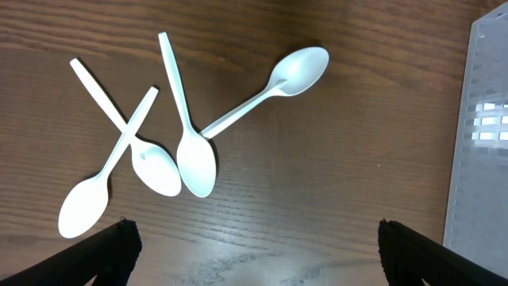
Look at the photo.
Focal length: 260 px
Give me the depth of the white utensil at (194,152). Use inches. Answer in JSON.
Answer:
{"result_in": 10.1}
Are the gripper and the white utensil at (194,152) aligned to within 1.4 inches? Answer in JSON.
Answer:
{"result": false}
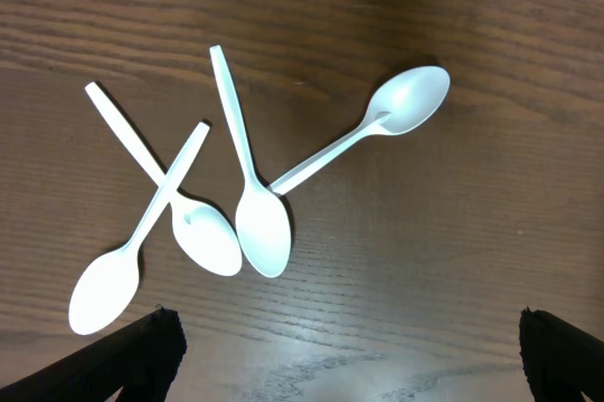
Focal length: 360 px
Give me the depth of the white utensil at (104,290). Use inches. Answer in JSON.
Answer:
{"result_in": 10.0}
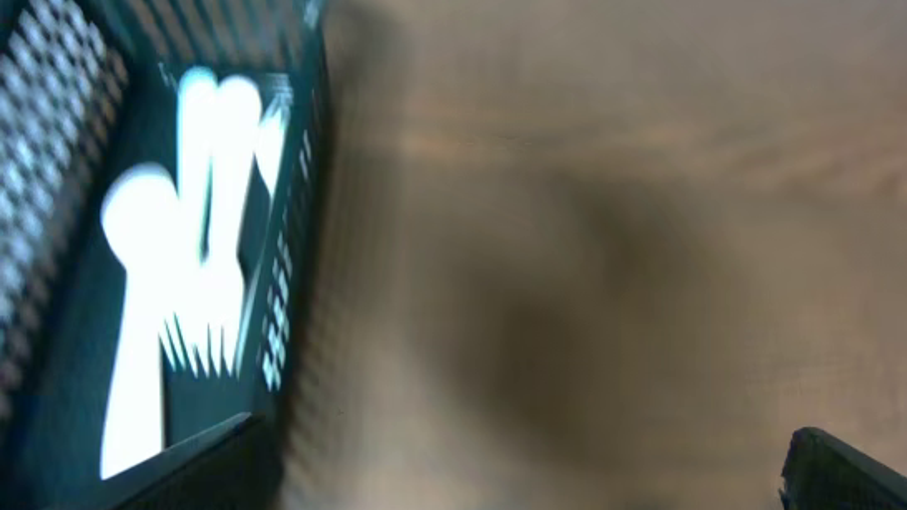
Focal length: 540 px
Give me the depth of the dark basket at (108,30). Use inches. Answer in JSON.
Answer:
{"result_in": 10.6}
